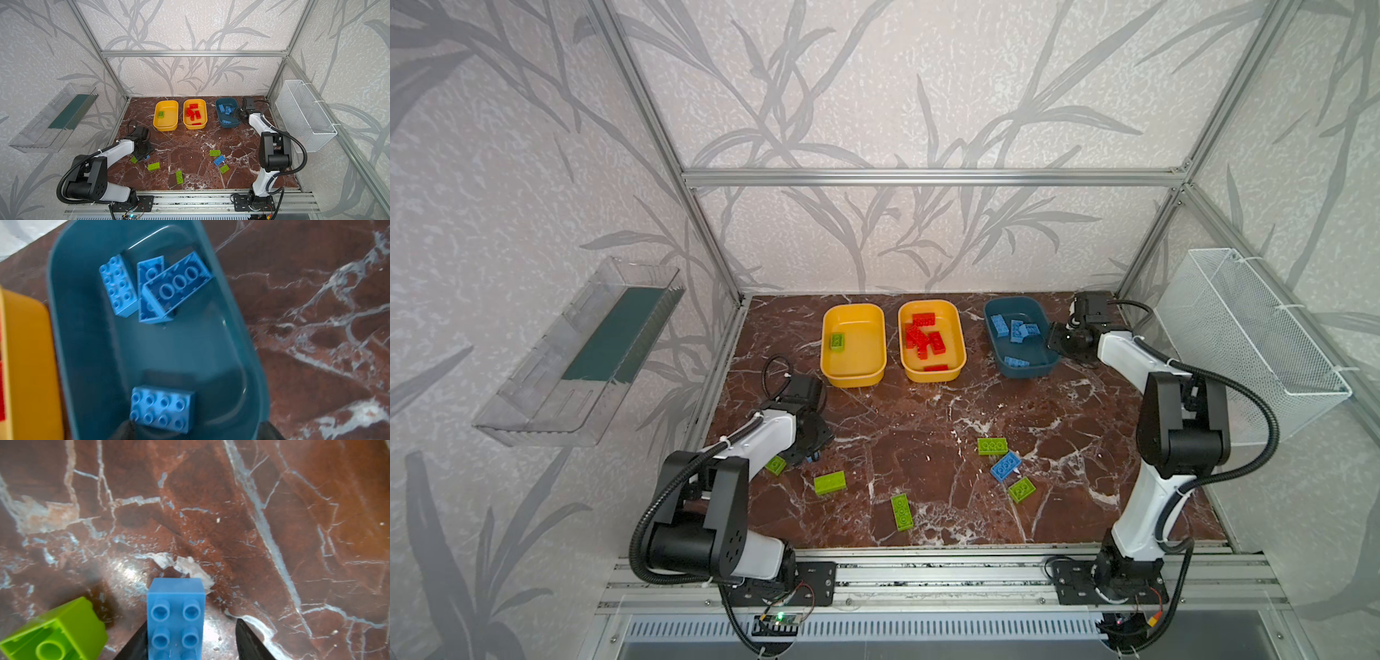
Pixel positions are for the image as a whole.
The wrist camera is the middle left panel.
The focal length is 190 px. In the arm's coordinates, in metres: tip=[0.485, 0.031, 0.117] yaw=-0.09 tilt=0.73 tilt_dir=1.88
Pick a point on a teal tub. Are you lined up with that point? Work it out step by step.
Teal tub: at (71, 326)
Going straight down, the gripper lands at: (225, 394)
Error right in the image: about -0.152 m
Error up in the image: about 0.065 m
Image right, in the arm's axes = (cos(yaw), sin(yaw)) = (cos(-0.09), sin(-0.09)) = (0.996, -0.090)
Image up, in the arm's axes = (-sin(yaw), cos(yaw)) = (0.090, 0.996)
Move = error right * image right + error up * image up = -0.152 * (0.996, -0.090) + 0.065 * (0.090, 0.996) = (-0.146, 0.078) m
Goal = tip + move = (0.485, 0.031) + (-0.146, 0.078) = (0.339, 0.109) m
Length of the move = sqrt((-0.146)^2 + 0.078^2) = 0.166 m
Lined up (within 0.02 m)? 0.166 >= 0.02, so no
